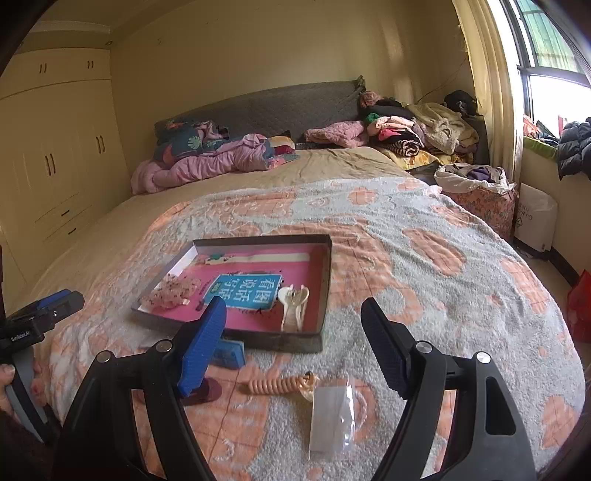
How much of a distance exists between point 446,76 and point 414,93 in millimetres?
441

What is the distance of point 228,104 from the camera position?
1.817 m

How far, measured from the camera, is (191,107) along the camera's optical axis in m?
1.928

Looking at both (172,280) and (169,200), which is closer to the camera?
(172,280)

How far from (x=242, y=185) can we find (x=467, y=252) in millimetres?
915

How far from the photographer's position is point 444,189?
1.121 m

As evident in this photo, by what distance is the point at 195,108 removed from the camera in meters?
1.936

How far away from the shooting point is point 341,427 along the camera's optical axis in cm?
16.0

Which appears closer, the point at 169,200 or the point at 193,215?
the point at 193,215

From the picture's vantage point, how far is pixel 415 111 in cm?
140.6

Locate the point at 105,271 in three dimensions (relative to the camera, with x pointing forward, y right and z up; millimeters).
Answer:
(487, -543, -83)

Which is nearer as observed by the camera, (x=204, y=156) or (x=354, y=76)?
(x=204, y=156)

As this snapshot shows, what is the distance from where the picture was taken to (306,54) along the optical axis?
1.638m

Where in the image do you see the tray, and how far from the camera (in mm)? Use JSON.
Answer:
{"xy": [284, 339], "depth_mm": 234}

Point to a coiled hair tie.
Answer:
(279, 385)

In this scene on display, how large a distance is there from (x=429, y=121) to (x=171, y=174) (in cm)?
186.0

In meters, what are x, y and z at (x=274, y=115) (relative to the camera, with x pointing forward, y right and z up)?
(1.815, -0.174, 1.151)

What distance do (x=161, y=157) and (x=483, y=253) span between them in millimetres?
1754

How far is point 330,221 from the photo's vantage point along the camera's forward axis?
0.535 meters
